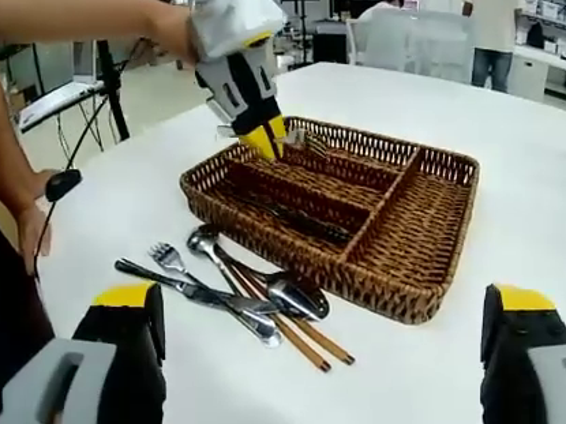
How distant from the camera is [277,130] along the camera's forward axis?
30.3 centimetres

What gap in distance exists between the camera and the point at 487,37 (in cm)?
136.6

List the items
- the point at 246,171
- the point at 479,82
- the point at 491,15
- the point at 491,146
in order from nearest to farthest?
the point at 246,171 < the point at 491,146 < the point at 491,15 < the point at 479,82

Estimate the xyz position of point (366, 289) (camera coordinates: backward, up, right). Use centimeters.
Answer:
(-25.0, -7.3, 7.3)

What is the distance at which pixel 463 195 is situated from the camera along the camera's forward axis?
35.5 cm

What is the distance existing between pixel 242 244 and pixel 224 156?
0.505 ft

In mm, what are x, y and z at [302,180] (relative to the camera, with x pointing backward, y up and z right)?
(-434, 47, 29)

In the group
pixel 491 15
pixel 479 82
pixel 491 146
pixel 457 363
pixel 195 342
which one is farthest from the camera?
pixel 479 82

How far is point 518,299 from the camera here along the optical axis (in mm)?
77

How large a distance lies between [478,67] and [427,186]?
1.998m

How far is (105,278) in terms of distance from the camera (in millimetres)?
320

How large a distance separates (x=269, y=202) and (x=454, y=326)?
0.282 meters

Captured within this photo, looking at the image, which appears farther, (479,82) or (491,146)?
(479,82)

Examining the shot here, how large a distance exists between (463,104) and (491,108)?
94mm

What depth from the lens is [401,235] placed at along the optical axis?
0.324 meters

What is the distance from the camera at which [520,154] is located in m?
0.433

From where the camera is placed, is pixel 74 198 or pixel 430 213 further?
pixel 74 198

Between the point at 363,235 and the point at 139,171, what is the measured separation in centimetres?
45.3

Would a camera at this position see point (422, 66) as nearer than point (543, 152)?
No

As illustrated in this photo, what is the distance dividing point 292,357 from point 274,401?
0.046m

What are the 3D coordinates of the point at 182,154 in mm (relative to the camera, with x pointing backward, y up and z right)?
(-563, 111, -211)

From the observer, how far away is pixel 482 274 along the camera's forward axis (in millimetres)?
264

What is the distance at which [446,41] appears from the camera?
2.775ft
